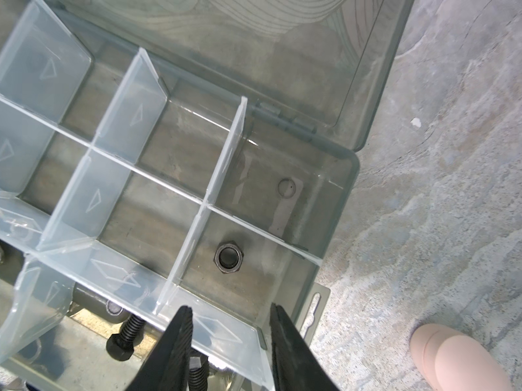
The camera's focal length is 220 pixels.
- Determine the left-right offset of the black screw near (119, 346) from the fingertips.
A: right 75mm B: left 75mm
- B
- Looking down the gripper's axis, how far ahead of the tips is the black nut near (228, 255)?
A: 179mm B: 112mm C: 70mm
- C
- Is the black nut near (228, 255) within 20mm of the gripper's line of approach?
A: No B: Yes
- A
- Which way in the onboard image, up or down, gets the tool pointing at the black screw near (119, 346)?
A: down B: up
- A
